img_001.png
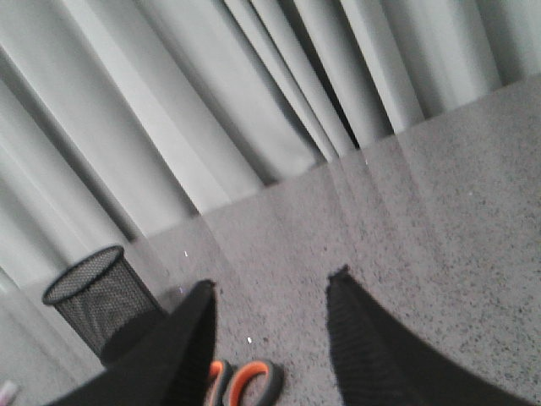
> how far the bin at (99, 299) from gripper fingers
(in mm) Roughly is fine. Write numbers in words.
Three hundred fifty-two millimetres
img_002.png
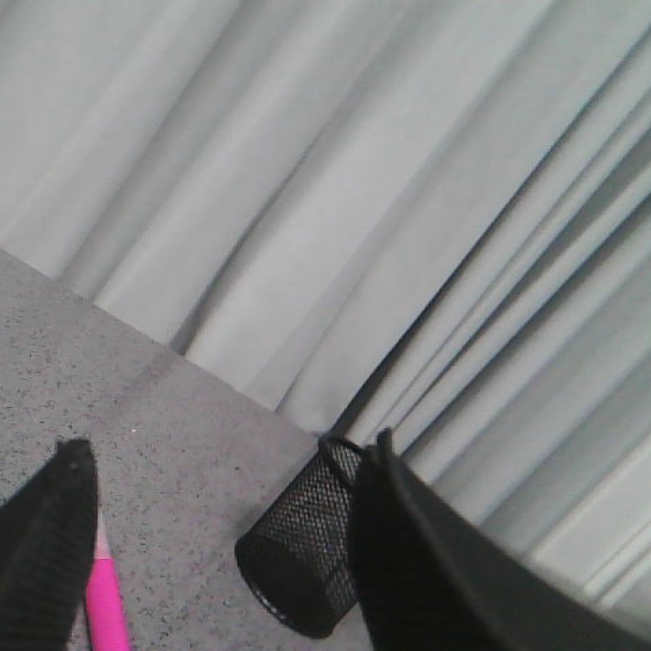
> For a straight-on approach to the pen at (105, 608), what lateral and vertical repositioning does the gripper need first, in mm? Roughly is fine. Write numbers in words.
Left: fifty-six millimetres, down: one hundred seventy-one millimetres
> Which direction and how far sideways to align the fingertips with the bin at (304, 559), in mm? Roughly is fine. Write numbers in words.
Right: forty-nine millimetres
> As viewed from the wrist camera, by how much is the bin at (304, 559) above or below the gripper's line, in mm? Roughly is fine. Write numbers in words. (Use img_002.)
Down: two hundred twenty-eight millimetres
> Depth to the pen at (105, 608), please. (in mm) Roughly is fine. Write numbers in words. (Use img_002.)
Three hundred ten millimetres
